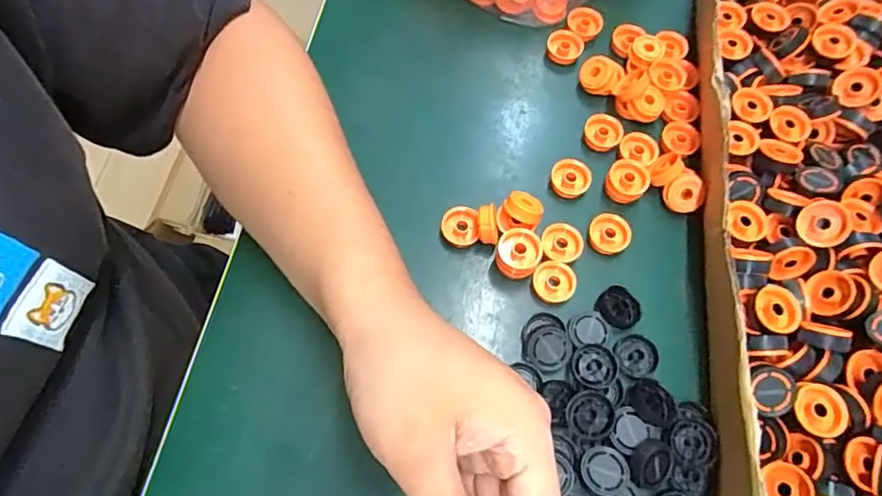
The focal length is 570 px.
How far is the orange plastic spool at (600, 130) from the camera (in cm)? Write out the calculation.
Opposite edges: (582, 132), (624, 132)
Physical size ~ 2.8 cm
Apparent size = 624 - 582 = 42 px
Depth = focal length * physical size / apparent size = 570 * 2.8 / 42 = 38.0 cm
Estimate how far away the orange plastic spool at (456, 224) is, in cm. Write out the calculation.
Opposite edges: (459, 205), (459, 248)
Physical size ~ 2.7 cm
Apparent size = 248 - 205 = 43 px
Depth = focal length * physical size / apparent size = 570 * 2.7 / 43 = 35.8 cm
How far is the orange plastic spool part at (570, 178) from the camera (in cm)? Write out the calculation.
Opposite edges: (549, 178), (592, 178)
Physical size ~ 2.8 cm
Apparent size = 592 - 549 = 43 px
Depth = focal length * physical size / apparent size = 570 * 2.8 / 43 = 37.1 cm
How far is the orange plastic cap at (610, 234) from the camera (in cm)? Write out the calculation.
Opposite edges: (587, 234), (632, 234)
Physical size ~ 2.8 cm
Apparent size = 632 - 587 = 45 px
Depth = focal length * physical size / apparent size = 570 * 2.8 / 45 = 35.5 cm
